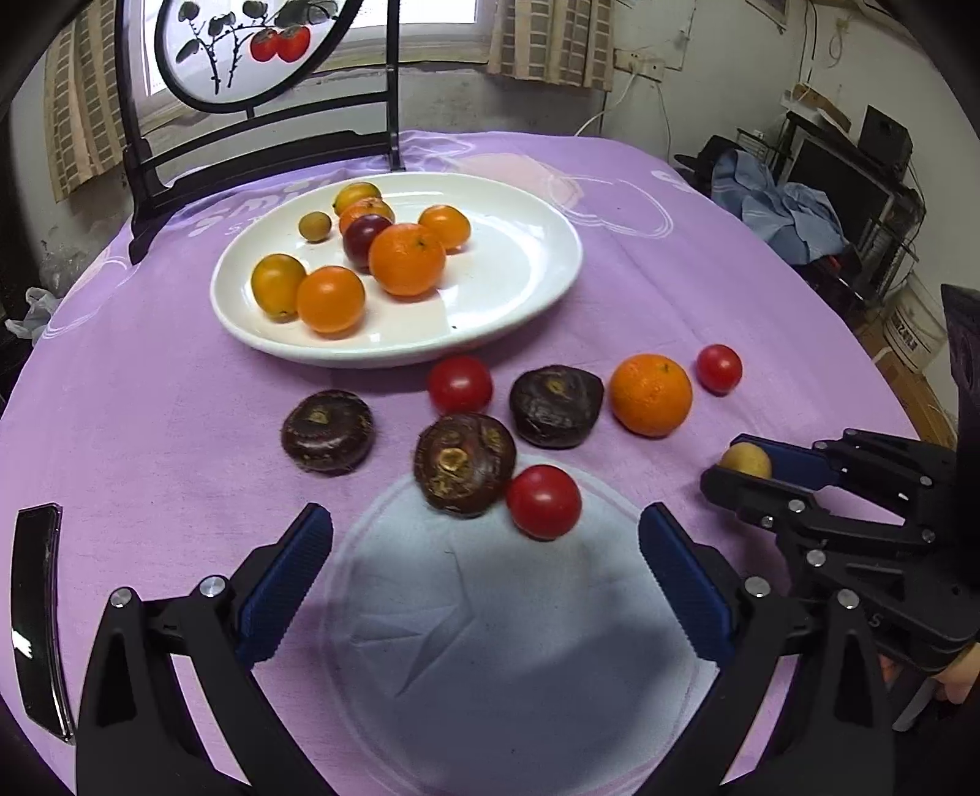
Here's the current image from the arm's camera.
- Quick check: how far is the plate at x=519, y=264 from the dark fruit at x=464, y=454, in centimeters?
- 16.4 cm.
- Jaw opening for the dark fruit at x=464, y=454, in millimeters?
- 40 mm.
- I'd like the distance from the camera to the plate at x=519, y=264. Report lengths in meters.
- 0.254 m.
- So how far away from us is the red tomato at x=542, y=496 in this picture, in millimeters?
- 136 mm.
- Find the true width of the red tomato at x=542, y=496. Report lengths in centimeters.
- 2.7 cm.
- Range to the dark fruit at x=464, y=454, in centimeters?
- 14.5 cm.
